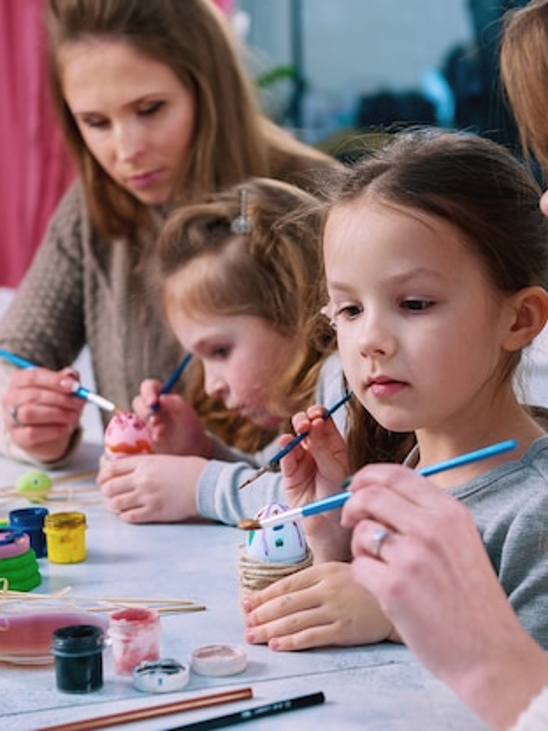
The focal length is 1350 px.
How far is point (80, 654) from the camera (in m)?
1.054
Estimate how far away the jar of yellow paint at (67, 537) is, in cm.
144.3
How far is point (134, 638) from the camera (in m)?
1.102
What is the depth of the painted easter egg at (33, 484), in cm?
177.2
